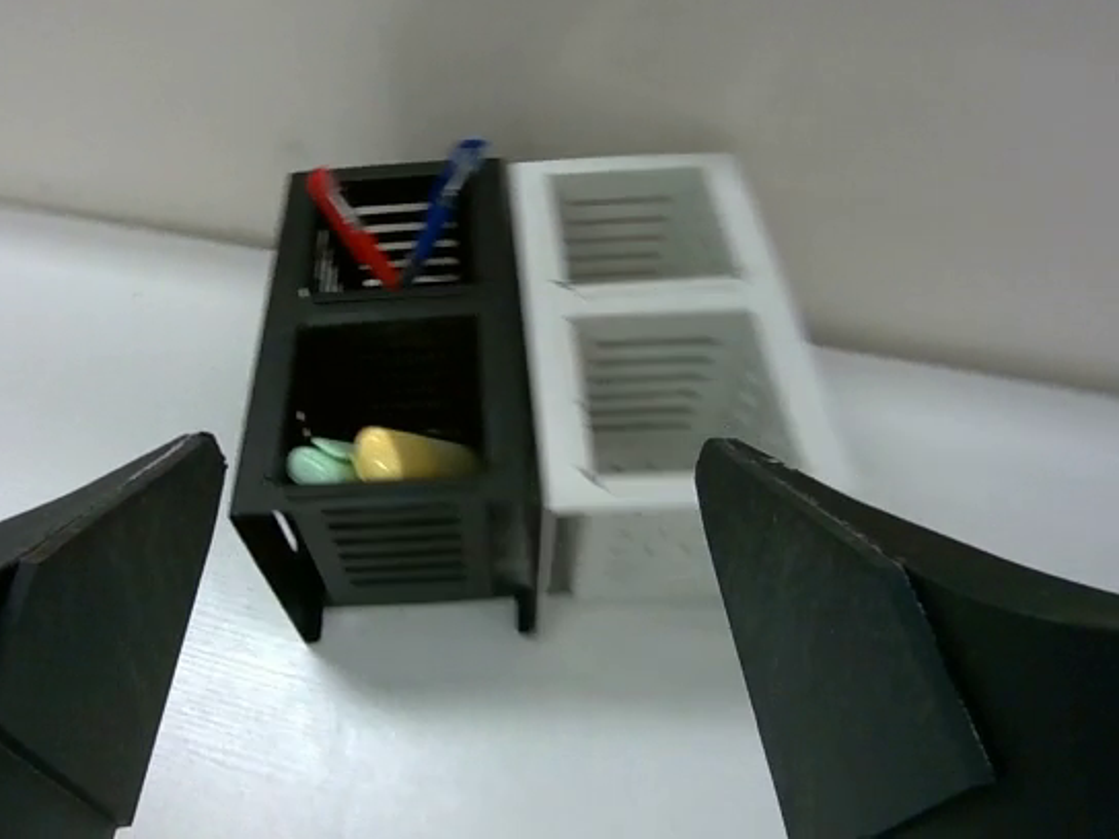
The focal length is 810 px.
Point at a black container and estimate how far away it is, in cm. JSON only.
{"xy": [422, 356], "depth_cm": 34.6}
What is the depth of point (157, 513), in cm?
12.3
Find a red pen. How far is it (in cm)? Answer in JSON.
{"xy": [321, 186], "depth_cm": 38.6}
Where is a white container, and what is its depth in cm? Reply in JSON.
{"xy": [663, 336], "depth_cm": 33.9}
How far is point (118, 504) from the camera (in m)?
0.11
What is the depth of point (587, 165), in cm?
39.0
